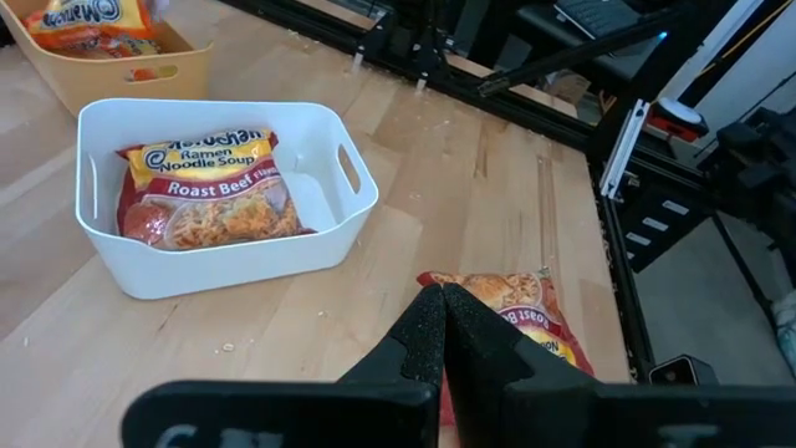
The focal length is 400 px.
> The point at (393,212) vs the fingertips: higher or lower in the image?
Higher.
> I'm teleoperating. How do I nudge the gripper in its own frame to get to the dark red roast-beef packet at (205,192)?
Left by 15.8 centimetres, then down by 2.2 centimetres, then forward by 19.5 centimetres.
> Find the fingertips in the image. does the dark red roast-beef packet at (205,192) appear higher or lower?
Higher.
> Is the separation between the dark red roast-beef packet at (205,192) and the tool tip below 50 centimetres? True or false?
True.
